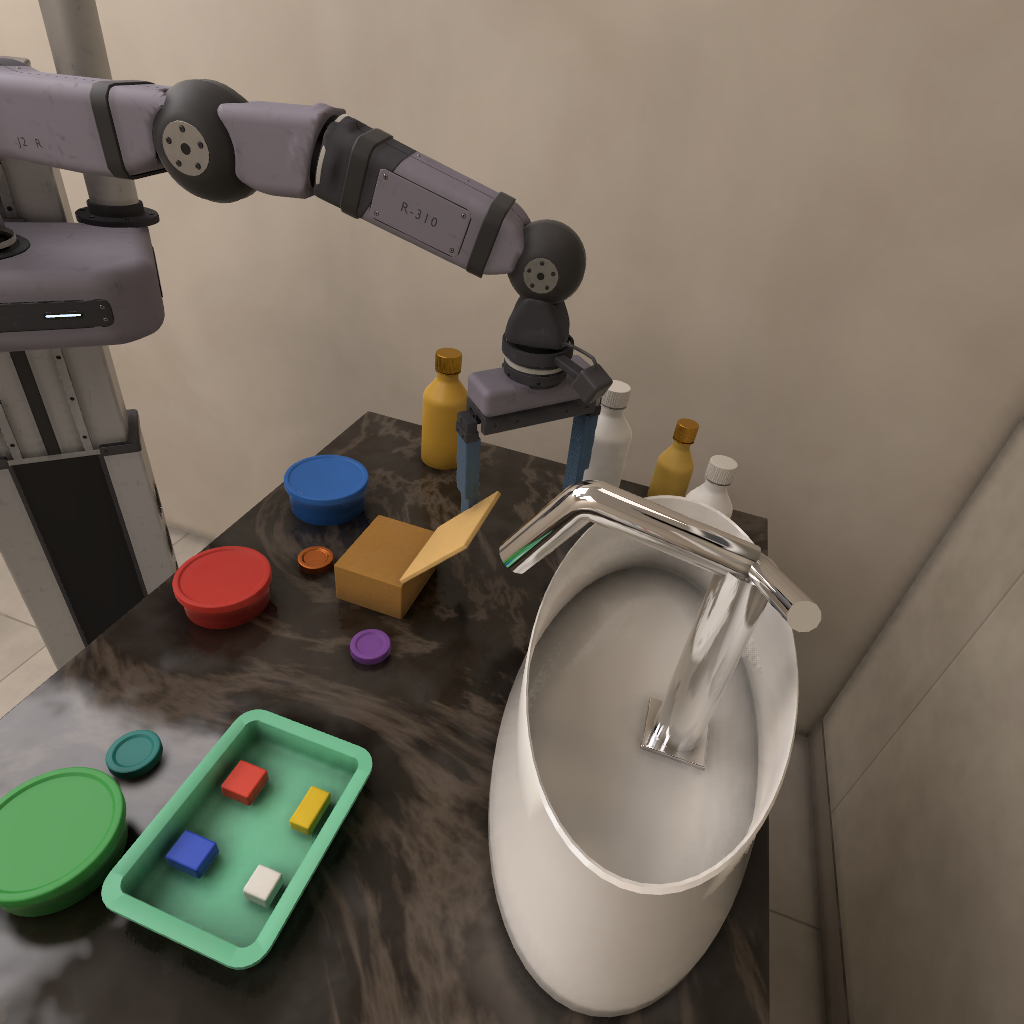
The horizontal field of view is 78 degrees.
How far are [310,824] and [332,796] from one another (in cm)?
3.4

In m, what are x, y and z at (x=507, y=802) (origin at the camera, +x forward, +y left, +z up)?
(0.474, 0.003, -0.218)

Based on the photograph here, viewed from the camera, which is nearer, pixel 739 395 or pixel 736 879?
pixel 736 879

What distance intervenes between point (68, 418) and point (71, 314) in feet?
1.020

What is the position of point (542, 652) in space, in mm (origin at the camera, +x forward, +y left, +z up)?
(660, -32, -147)

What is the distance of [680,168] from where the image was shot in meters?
0.997

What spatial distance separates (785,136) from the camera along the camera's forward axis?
93.3 centimetres

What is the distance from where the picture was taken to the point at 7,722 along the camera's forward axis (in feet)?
1.776

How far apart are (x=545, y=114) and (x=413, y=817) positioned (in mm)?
1028

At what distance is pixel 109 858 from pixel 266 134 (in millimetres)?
560

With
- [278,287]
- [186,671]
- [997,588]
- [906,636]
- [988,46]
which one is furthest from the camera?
[278,287]

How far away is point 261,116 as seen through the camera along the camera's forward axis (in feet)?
1.644

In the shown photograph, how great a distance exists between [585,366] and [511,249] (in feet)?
0.513

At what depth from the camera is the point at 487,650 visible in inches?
26.14

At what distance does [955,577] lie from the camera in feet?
3.610

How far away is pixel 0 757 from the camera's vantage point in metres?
0.517

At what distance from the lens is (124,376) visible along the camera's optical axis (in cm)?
163.8

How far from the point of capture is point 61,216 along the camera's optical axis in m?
0.751

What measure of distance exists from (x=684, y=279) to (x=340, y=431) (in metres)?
0.849

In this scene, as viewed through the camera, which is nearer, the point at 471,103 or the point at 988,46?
the point at 988,46

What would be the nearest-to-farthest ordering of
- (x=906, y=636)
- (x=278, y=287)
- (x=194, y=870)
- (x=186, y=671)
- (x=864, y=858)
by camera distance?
(x=194, y=870) < (x=186, y=671) < (x=864, y=858) < (x=906, y=636) < (x=278, y=287)

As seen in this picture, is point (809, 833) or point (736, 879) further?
point (809, 833)

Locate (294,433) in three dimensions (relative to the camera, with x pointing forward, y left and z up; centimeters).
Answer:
(155.8, 53.6, 19.4)
